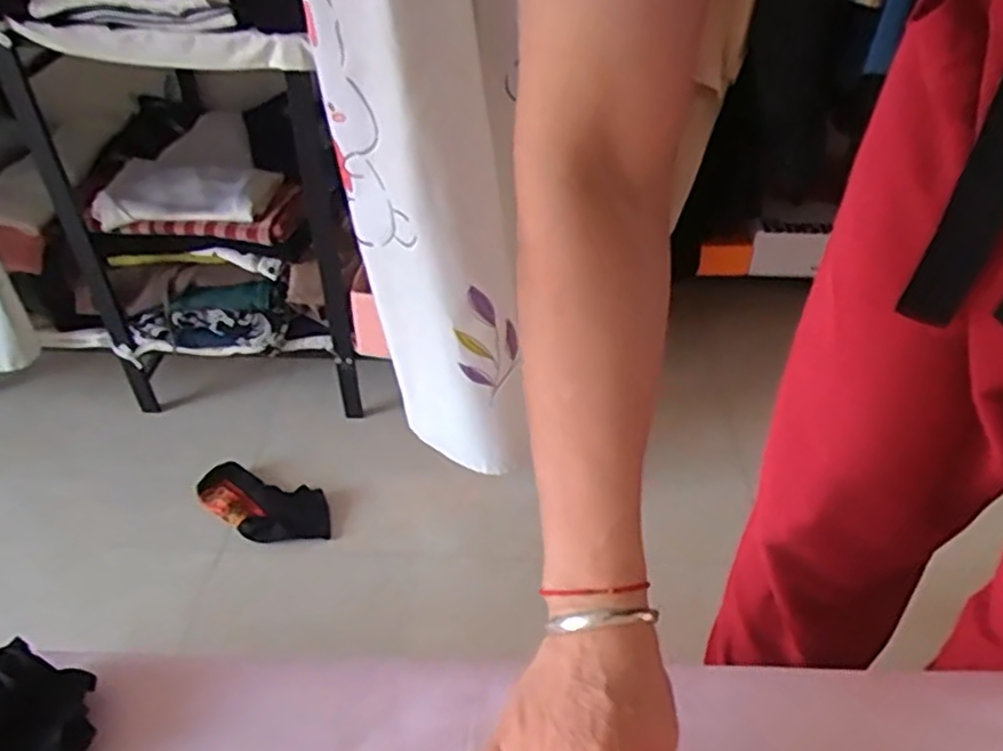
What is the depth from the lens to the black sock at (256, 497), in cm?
112.4
